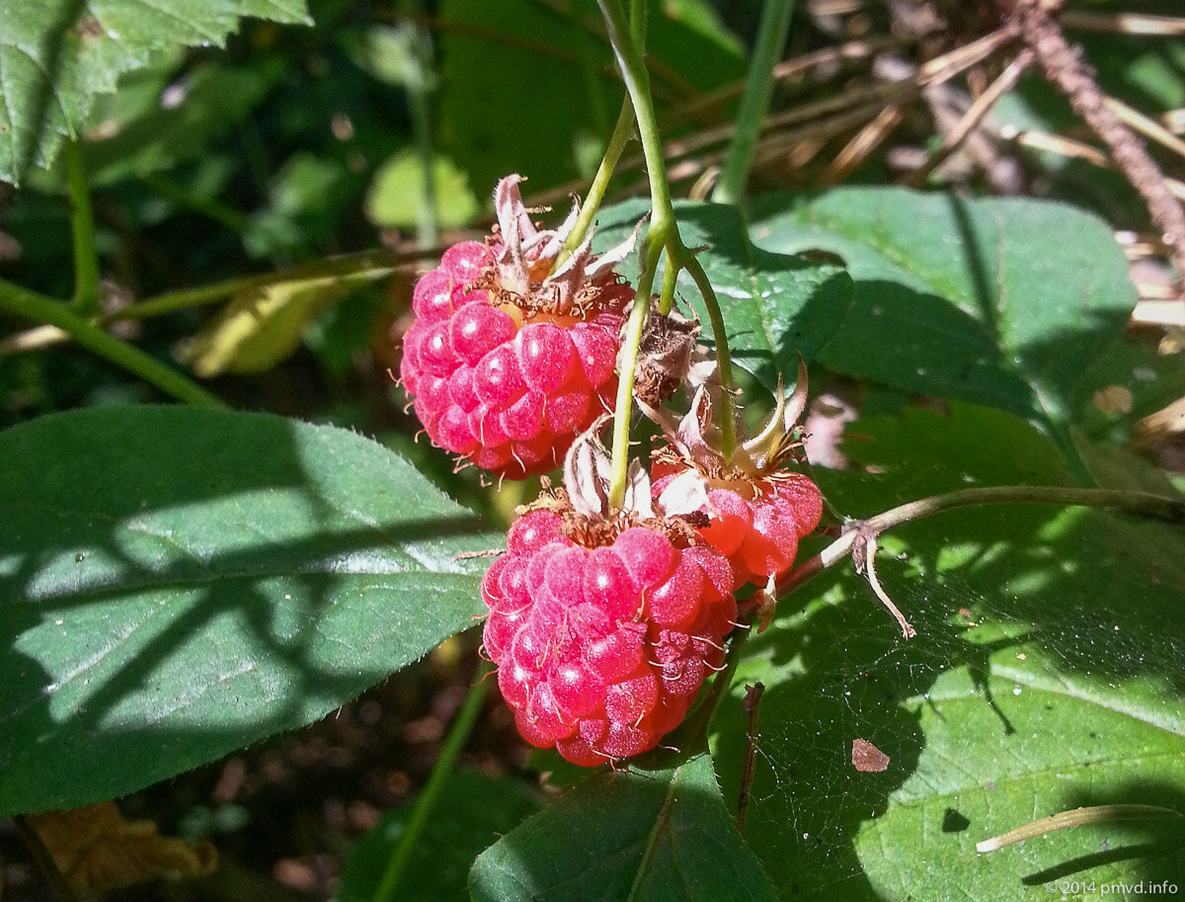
Query: I'd like the distance from the camera to the ripe red raspberry @ (513, 344).
Result: Roughly 10.3 cm.
Query: I'd like the distance from the camera to the raspberry cluster @ (575, 550).
Result: Roughly 9.4 cm.
Query: I'd like the distance from the camera to the yellow leaf @ (117, 849).
Result: Roughly 13.2 cm.
